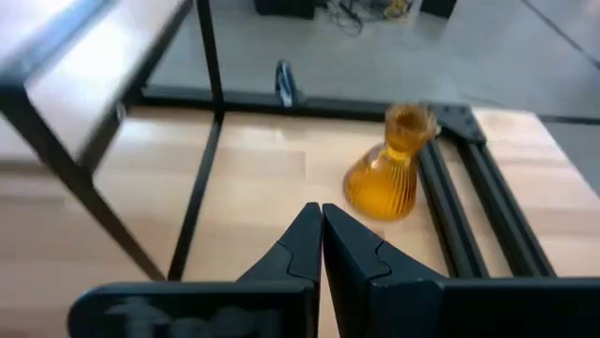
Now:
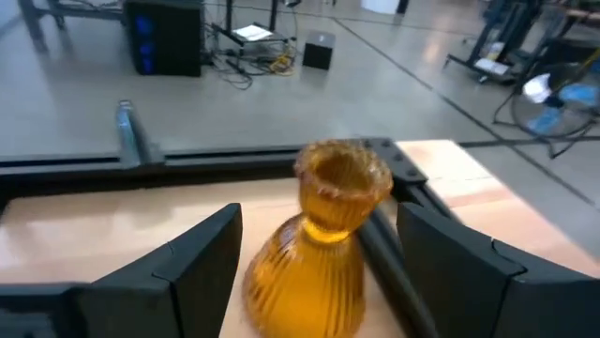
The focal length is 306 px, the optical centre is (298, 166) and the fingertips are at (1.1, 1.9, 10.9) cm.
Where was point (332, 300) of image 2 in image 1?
[393, 193]
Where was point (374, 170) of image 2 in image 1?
[428, 122]
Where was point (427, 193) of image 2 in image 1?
[482, 151]
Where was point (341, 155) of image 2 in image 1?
[413, 112]
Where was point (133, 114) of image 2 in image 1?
[289, 70]
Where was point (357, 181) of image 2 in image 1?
[418, 127]
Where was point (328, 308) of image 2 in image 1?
[390, 198]
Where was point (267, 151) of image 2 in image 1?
[374, 103]
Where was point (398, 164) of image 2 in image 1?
[467, 127]
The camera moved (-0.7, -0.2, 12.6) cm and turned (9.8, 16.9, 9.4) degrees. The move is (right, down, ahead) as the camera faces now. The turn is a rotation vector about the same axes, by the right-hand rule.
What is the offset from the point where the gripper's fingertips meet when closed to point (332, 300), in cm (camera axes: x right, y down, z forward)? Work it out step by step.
Same point in image 1: (393, 193)
Lens distortion: small
Corrected for the turn = (393, 193) rotated by (-9.8, -16.9, -9.4) degrees = (309, 236)
Shift in y = 236 − 300 = -64 px
Pixels from centre = 236 − 166 = 70 px
Depth = (focal length × move down − pixels from centre × move ahead) / shift = (306 × (-0.2) − 70 × 12.6) / (-64) = (-61.2 − 882) / (-64) = -943.2 / (-64) = 14.7 cm
Right of the camera = (x − centre x) × depth / focal length = (332 − 298) × 14.7 / 306 = 1.6 cm
Down from the camera = (y − centre y) × depth / focal length = (300 − 166) × 14.7 / 306 = 6.4 cm
Offset = (right, down, depth) − fingertips = (1.6, 6.4, 14.7) − (1.1, 1.9, 10.9) = (0.5, 4.5, 3.8) cm
Would the fingertips close on that exact spot? no
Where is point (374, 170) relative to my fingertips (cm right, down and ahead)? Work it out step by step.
Same point in image 1: (428, 122)
Lens distortion: small
Corrected for the turn = (428, 122) rotated by (-9.8, -16.9, -9.4) degrees = (326, 164)
Shift in x = 326 − 374 = -48 px
Pixels from centre = 326 − 298 = 28 px
Depth = (focal length × move right − pixels from centre × move ahead) / shift = (306 × (-0.7) − 28 × 12.6) / (-48) = (-214.2 − 352.8) / (-48) = -567 / (-48) = 11.8 cm
Right of the camera = (x − centre x) × depth / focal length = (374 − 298) × 11.8 / 306 = 2.9 cm
Down from the camera = (y − centre y) × depth / focal length = (170 − 166) × 11.8 / 306 = 0.2 cm
Offset = (right, down, depth) − fingertips = (2.9, 0.2, 11.8) − (1.1, 1.9, 10.9) = (1.8, -1.7, 0.9) cm
Would the fingertips close on that exact spot? maybe
